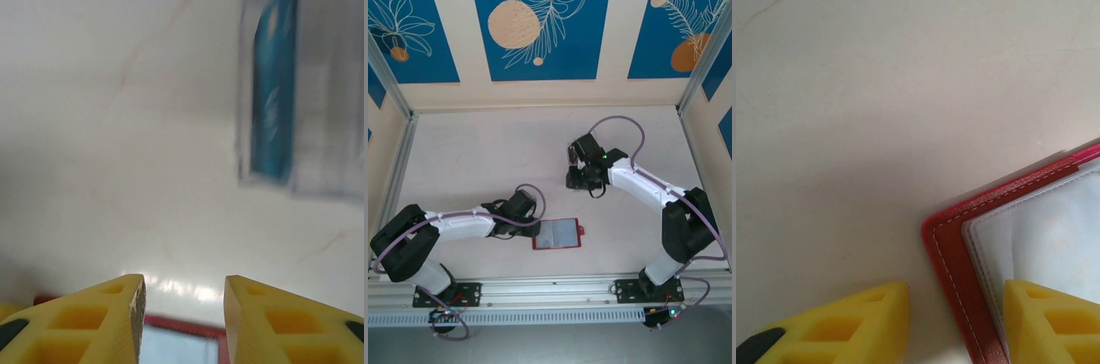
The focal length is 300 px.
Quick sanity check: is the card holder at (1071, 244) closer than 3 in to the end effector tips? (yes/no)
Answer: yes
